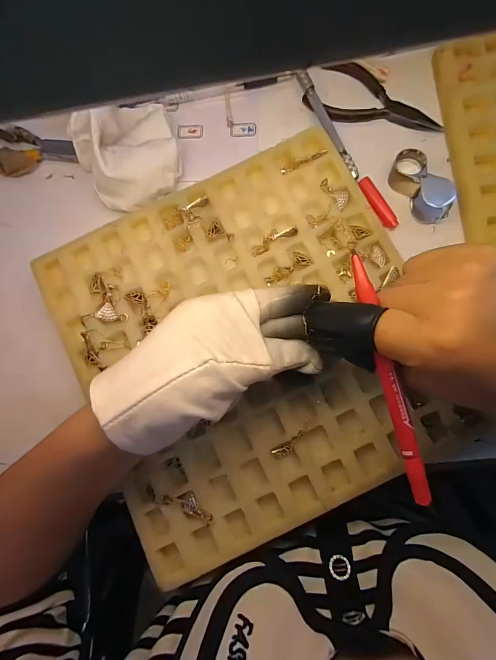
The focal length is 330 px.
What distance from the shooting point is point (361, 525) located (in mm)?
240

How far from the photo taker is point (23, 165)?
28.9cm

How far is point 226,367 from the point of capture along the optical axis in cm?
16.5

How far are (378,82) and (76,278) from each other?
296 millimetres

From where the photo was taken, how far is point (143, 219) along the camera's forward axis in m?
0.26

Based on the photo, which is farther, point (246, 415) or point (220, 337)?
point (246, 415)

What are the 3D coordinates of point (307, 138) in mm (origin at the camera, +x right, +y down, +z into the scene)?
(48, -155, 260)

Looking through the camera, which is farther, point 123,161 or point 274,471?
point 123,161

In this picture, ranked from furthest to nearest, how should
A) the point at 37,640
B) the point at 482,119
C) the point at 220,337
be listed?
the point at 482,119, the point at 37,640, the point at 220,337

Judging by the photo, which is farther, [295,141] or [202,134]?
[202,134]

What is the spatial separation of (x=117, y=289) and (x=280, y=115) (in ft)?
0.66

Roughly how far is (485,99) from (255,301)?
0.25 metres

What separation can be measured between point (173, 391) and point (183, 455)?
9.9 centimetres

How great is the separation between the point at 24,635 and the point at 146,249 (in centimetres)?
26.0

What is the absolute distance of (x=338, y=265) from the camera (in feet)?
0.81

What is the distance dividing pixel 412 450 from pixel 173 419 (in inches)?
4.73

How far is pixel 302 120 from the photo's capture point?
0.28 meters

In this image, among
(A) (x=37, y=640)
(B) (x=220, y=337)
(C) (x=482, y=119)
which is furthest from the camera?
(C) (x=482, y=119)

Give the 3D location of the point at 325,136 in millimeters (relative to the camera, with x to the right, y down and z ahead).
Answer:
(62, -156, 259)

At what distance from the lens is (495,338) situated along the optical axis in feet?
0.44

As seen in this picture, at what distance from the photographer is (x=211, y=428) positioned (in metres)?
0.23

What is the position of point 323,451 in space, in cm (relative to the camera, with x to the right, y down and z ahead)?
(5.3, 8.5, 22.7)

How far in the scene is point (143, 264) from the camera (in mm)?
253
